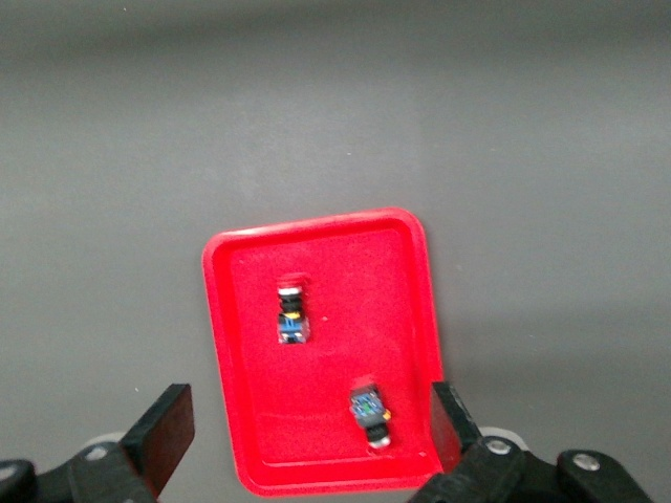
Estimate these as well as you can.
Tell me the distance from the camera to the red tray at column 346, row 262.
about 50 cm

Tell me the distance from the camera to the spot at column 89, row 238.
about 53 cm

Tell me the distance from the camera to the spot at column 324, row 476.
about 50 cm

Tell me the distance from the camera to the spot at column 473, row 39.
about 46 cm

Tell me the distance from the camera to the spot at column 187, row 125.
about 51 cm

Tell me the distance from the camera to the spot at column 131, row 144.
about 52 cm

